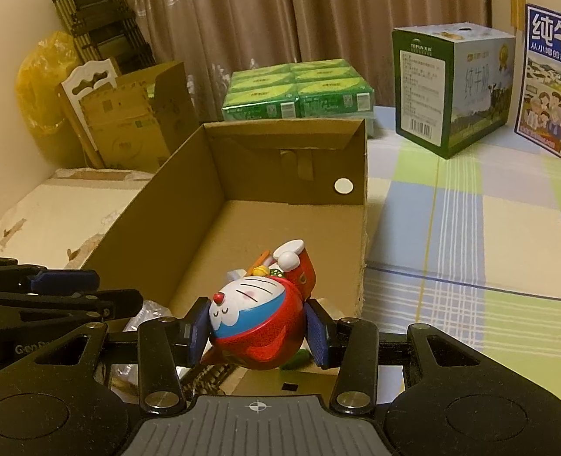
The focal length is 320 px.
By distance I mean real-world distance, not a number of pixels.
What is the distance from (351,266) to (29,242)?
120.0 centimetres

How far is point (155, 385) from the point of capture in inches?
2.35

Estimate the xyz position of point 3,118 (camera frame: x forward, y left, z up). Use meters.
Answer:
(1.029, 1.268, 0.513)

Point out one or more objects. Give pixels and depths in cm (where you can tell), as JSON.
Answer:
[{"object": "small cat toy", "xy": [258, 318], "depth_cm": 11.5}, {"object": "open cardboard box", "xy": [361, 205]}]

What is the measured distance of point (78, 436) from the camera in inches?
1.54

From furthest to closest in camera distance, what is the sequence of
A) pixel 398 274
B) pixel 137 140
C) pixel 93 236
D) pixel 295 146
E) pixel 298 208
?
1. pixel 137 140
2. pixel 93 236
3. pixel 298 208
4. pixel 295 146
5. pixel 398 274

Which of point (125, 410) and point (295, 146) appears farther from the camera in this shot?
point (295, 146)

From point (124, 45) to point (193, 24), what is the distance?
0.456 meters

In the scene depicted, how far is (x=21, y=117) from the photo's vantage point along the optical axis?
1.121 m

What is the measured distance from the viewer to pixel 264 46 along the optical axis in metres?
1.448

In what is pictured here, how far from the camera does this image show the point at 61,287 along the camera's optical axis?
0.601 feet

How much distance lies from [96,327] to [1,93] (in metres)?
1.646

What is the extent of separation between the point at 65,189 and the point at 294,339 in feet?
4.812

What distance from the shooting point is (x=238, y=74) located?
0.668 m

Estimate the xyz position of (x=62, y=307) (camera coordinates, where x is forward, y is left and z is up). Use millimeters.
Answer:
(126, 103, -38)

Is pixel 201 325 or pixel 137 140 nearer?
pixel 201 325

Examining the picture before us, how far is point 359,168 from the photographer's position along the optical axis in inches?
15.60

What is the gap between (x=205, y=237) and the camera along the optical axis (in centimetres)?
43.2
